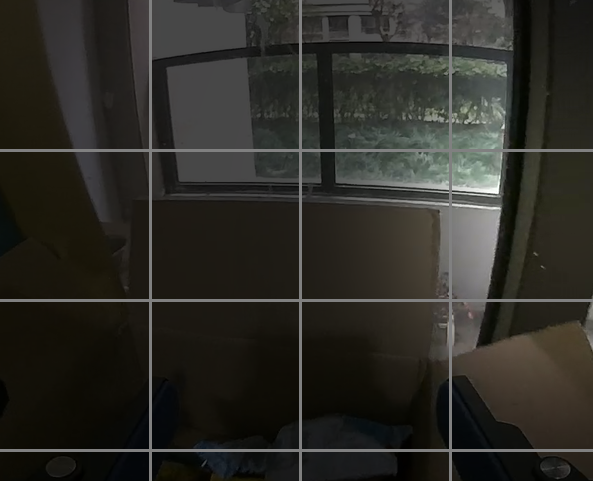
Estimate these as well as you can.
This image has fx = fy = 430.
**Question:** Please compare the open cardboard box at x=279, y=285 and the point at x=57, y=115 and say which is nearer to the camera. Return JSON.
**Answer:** {"value": "point at x=57, y=115"}

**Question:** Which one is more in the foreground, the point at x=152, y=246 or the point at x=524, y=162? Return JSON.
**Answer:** {"value": "point at x=524, y=162"}

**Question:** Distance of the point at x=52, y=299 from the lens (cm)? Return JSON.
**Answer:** {"value_cm": 31.5}

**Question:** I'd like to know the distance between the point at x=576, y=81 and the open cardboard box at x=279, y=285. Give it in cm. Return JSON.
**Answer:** {"value_cm": 25.6}

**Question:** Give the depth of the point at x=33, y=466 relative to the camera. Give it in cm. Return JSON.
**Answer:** {"value_cm": 23.4}

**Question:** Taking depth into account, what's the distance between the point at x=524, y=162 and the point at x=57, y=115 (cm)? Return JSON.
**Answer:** {"value_cm": 32.3}

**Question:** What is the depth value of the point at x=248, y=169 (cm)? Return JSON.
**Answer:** {"value_cm": 184.1}

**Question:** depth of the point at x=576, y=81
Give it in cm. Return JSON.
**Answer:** {"value_cm": 20.0}

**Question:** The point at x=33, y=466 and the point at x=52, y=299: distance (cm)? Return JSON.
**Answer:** {"value_cm": 14.0}

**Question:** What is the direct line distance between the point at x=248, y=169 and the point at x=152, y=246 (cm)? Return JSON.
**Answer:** {"value_cm": 151.9}

